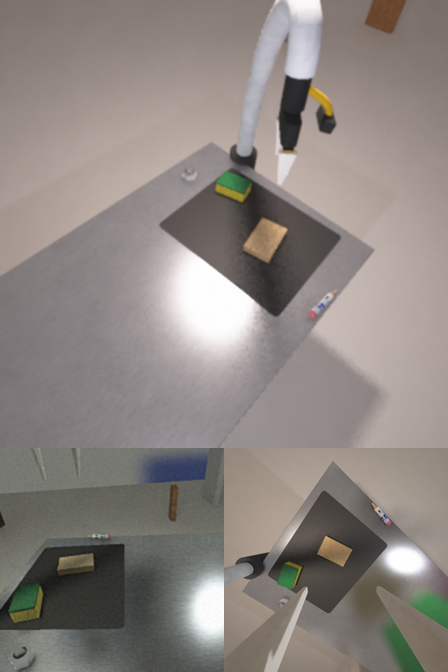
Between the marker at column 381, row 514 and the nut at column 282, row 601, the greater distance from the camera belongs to the nut.
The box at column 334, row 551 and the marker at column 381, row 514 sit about 215 mm from each other.
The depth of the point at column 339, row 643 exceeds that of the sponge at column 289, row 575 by 125 mm.
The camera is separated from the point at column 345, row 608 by 439 mm.
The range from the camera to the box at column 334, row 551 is 359 mm.
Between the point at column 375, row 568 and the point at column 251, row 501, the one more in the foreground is the point at column 375, row 568.
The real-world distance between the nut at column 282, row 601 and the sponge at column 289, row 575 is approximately 136 mm.
